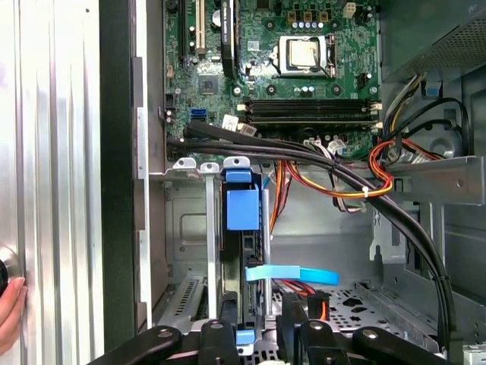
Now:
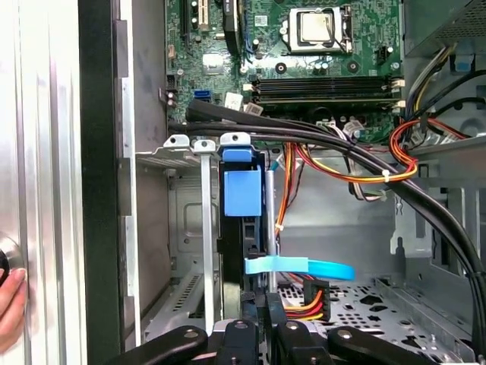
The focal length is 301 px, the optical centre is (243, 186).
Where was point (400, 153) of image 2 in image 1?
[378, 170]
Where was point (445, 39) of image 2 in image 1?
[416, 69]
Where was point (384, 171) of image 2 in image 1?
[364, 187]
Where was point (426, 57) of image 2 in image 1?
[400, 82]
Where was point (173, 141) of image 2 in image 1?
[181, 163]
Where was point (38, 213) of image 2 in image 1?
[36, 223]
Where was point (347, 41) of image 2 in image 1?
[331, 67]
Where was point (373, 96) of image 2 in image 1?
[354, 117]
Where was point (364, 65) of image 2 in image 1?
[346, 89]
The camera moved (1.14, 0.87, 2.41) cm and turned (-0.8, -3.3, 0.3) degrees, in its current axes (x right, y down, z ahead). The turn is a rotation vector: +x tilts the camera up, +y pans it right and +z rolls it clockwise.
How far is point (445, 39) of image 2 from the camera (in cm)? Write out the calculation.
Match in image 1: (416, 69)
Lens distortion: small
With the camera's turn undone = (416, 69) rotated by (0.8, 3.3, -0.3) degrees = (440, 59)
Disparity in y = 59 - 39 = 20 px
Pixels from centre = 59 - 186 = -127 px
Depth = (focal length * move down - pixels from centre * move ahead) / disparity = (301 * 0.87 - (-127) * 2.41) / 20 = (261.87 - (-306.07)) / 20 = 567.94 / 20 = 28.4 cm
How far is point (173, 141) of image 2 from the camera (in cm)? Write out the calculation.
Match in image 1: (181, 163)
Lens distortion: small
With the camera's turn undone = (181, 163) rotated by (0.8, 3.3, -0.3) degrees = (199, 159)
Disparity in x = 199 - 173 = 26 px
Pixels from centre = 199 - 243 = -44 px
Depth = (focal length * move right - pixels from centre * move ahead) / disparity = (301 * 1.14 - (-44) * 2.41) / 26 = (343.14 - (-106.04)) / 26 = 449.18 / 26 = 17.3 cm
